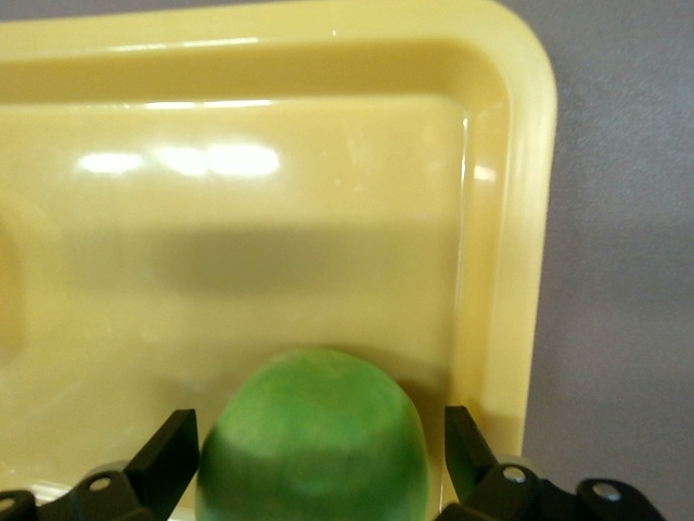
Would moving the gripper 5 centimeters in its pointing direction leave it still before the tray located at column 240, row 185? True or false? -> False.
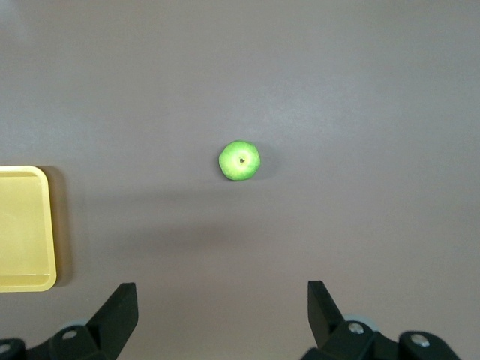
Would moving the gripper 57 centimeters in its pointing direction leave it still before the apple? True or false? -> False.
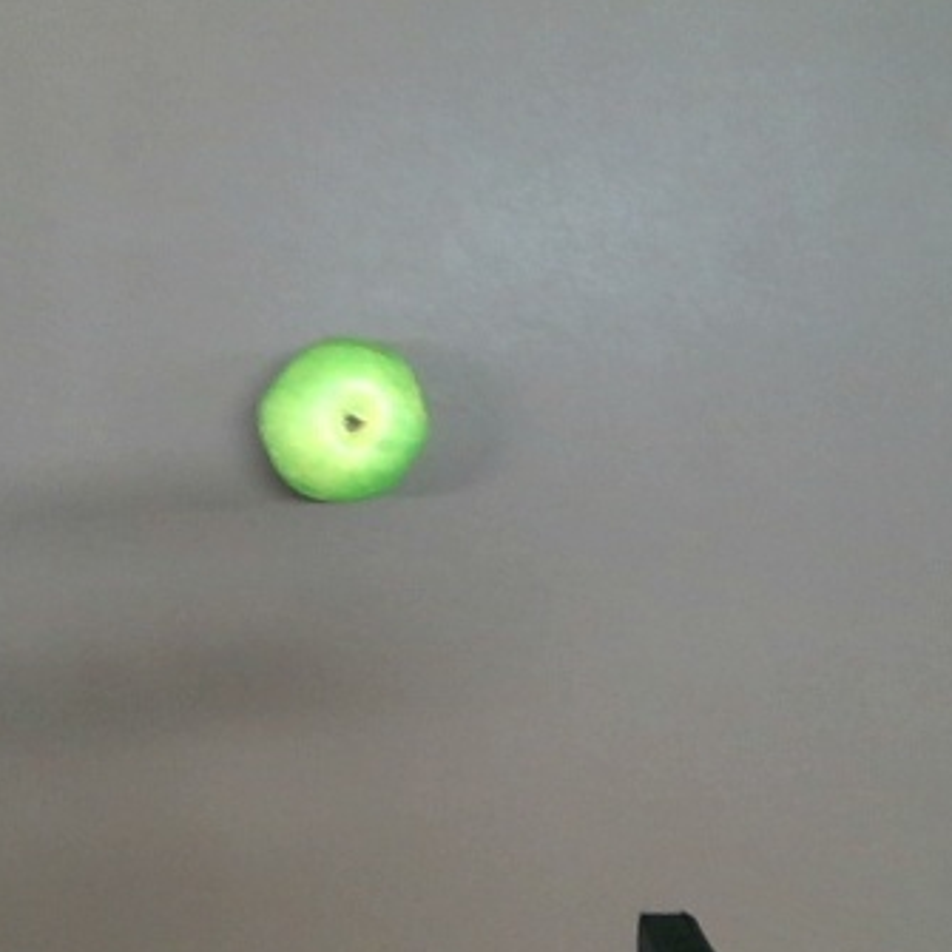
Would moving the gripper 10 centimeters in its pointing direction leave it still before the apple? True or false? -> True.
